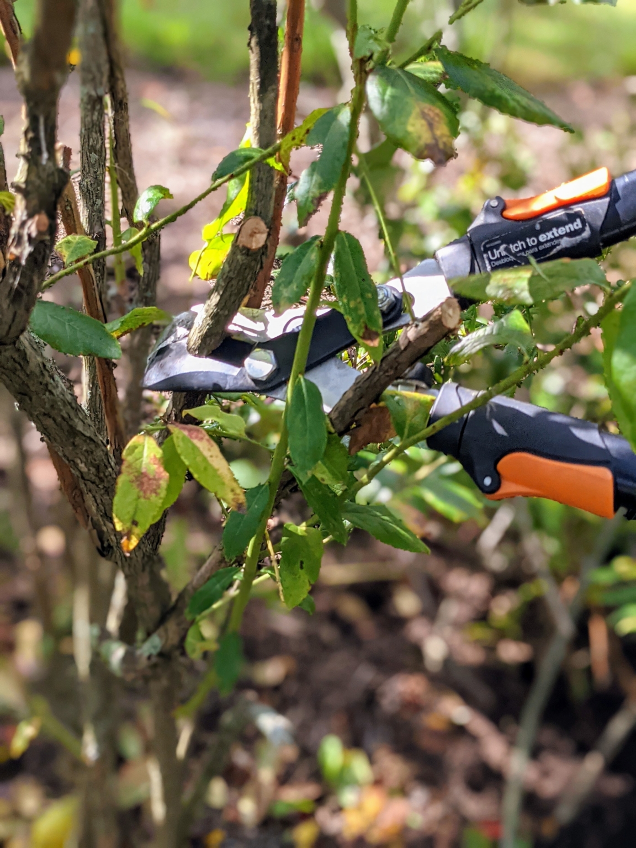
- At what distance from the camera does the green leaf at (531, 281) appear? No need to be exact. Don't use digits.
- Fifty-four centimetres
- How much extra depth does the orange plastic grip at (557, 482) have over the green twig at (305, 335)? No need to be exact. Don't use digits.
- Thirteen centimetres
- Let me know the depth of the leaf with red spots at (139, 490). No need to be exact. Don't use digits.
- Fifty-eight centimetres
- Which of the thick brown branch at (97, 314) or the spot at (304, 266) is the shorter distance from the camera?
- The spot at (304, 266)
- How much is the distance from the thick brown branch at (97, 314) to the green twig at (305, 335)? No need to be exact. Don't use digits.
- Nineteen centimetres
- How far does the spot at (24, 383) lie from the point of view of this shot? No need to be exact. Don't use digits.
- Sixty-one centimetres
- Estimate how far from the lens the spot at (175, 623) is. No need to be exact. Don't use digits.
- Eighty-two centimetres
